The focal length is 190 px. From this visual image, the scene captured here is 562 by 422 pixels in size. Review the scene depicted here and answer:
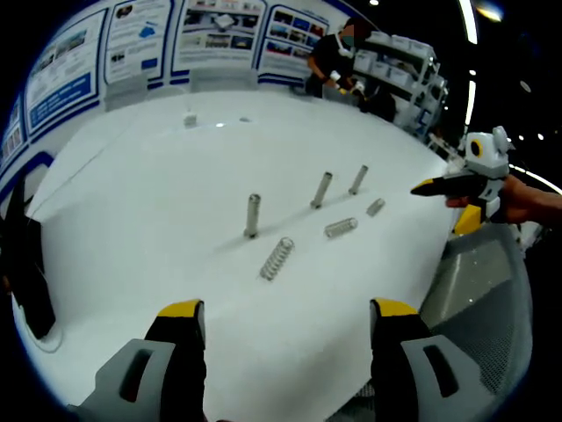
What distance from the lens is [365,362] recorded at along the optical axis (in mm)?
131

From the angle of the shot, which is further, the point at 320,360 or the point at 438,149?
the point at 438,149

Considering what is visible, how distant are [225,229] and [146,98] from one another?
1.899 meters

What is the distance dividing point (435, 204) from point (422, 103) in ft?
10.081

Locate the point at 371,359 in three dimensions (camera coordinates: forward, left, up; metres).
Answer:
(0.134, -0.091, -0.149)

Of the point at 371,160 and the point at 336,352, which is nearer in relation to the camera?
the point at 336,352

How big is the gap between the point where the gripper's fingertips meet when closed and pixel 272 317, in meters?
0.057

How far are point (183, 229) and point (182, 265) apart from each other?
0.049 m

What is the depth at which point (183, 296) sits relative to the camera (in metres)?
0.149

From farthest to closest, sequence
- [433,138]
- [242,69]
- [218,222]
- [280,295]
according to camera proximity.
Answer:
[433,138], [242,69], [218,222], [280,295]

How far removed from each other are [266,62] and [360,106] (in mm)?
1284

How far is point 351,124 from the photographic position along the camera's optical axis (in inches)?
30.92

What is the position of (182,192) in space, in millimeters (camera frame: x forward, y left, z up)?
(243, 149, 33)

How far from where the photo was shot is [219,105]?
1.958ft

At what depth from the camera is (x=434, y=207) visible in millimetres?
399

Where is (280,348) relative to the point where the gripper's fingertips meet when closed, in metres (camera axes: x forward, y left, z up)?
(0.021, 0.007, -0.061)

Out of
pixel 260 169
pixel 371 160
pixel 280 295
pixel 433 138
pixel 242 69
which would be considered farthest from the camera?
pixel 433 138

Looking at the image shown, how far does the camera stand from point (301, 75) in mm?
2094

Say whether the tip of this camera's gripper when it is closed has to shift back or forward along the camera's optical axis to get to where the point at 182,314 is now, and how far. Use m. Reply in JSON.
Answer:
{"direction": "back", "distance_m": 0.037}

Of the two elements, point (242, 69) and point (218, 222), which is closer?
point (218, 222)

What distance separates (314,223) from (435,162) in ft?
4.032

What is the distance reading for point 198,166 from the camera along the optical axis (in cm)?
29.3

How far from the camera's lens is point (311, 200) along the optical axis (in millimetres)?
291

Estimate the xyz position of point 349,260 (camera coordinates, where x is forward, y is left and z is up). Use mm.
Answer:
(222, -83, -57)

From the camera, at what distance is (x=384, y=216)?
1.002ft

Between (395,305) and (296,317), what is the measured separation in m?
0.101

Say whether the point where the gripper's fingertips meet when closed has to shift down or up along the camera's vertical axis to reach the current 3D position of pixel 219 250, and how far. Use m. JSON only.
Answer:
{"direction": "up", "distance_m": 0.020}
